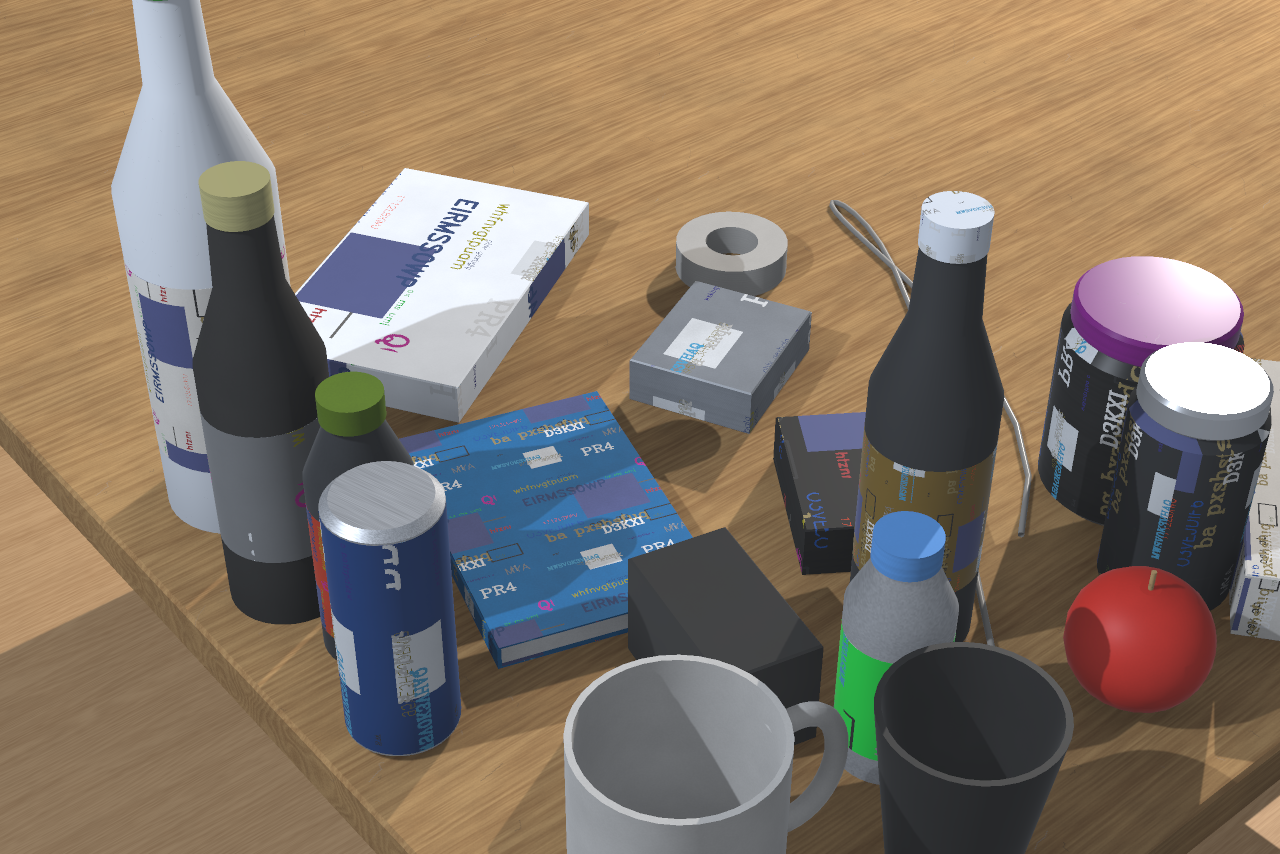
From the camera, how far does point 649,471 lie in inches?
40.14

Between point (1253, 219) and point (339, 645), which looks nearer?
point (339, 645)

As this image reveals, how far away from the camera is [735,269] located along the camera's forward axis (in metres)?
1.161

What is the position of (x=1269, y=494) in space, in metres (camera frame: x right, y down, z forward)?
(0.311, 0.033, 0.967)

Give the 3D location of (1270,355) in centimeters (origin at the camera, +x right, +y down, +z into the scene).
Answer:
(36.3, -4.1, 112.7)

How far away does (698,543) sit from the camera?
0.906 metres

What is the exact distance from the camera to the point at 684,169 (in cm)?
129.0

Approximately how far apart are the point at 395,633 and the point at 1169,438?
1.179ft

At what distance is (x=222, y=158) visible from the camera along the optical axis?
2.904ft

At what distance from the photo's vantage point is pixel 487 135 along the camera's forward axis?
1325mm

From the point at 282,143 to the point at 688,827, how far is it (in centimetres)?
73.3

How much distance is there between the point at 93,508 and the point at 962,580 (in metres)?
0.447

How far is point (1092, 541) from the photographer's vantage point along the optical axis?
99.8cm

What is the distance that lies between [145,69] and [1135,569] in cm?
49.9

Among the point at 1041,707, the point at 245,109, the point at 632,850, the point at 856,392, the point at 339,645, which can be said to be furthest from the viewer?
the point at 245,109

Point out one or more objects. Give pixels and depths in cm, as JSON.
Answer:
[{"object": "mug", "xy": [690, 761], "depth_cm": 82.0}, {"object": "jar", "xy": [1188, 466], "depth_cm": 89.0}]

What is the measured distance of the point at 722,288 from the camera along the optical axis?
3.704ft

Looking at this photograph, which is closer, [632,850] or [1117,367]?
[632,850]
